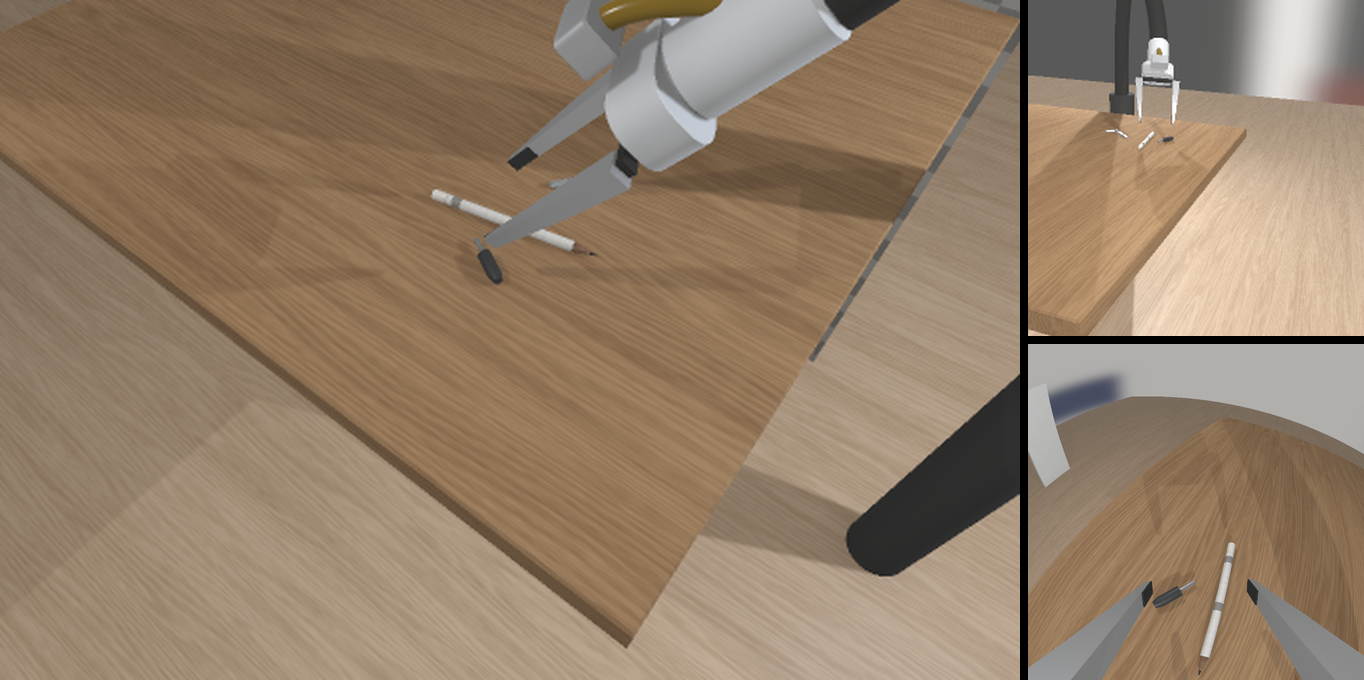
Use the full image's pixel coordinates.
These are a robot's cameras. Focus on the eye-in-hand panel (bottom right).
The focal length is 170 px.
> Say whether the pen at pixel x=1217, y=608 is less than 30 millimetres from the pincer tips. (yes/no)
No.
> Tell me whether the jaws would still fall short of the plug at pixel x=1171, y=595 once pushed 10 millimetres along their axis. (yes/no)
Yes.
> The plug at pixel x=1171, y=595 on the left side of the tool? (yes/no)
Yes.
